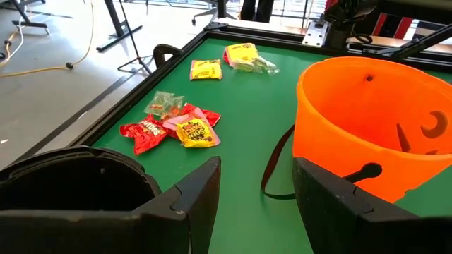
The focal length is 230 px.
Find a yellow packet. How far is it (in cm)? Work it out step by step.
Location: (206, 68)
Opposite edges: (190, 70), (220, 69)
Size in the image = sqrt((220 - 190)^2 + (70 - 69)^2) = 30 px
True size ≈ 7.0 cm
Distance = focal length * true size / size in the image = 230 * 7.0 / 30 = 53.7 cm
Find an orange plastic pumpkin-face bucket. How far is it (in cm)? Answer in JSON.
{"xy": [374, 112], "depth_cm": 33.9}
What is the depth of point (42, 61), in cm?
241.5
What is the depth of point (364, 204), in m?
0.062
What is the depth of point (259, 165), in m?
0.351
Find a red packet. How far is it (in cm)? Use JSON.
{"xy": [146, 131], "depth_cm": 38.5}
